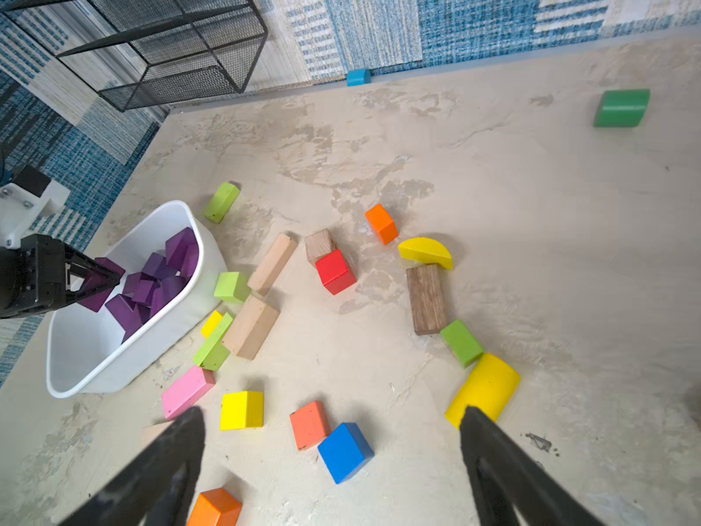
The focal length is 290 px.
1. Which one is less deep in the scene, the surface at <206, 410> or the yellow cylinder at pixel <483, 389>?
The yellow cylinder at pixel <483, 389> is closer.
